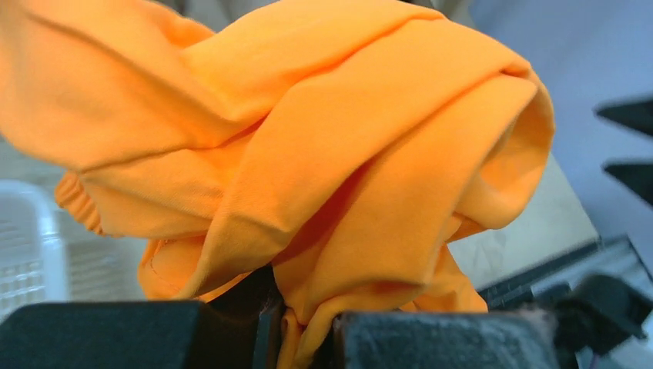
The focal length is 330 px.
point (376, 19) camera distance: 78 millimeters
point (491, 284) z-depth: 500 millimeters
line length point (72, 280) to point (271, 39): 405 millimeters
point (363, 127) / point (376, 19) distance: 28 millimeters
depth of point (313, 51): 77 millimeters
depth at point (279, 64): 77 millimeters
